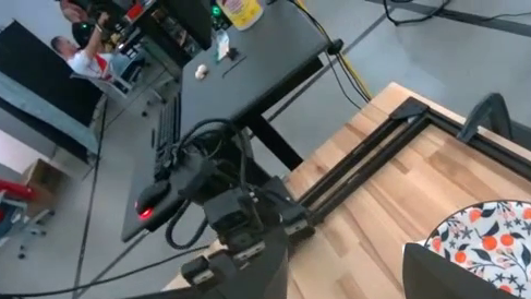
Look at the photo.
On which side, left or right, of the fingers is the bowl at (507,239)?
Right
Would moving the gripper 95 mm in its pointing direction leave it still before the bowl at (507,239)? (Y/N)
Y
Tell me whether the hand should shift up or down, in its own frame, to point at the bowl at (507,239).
Down
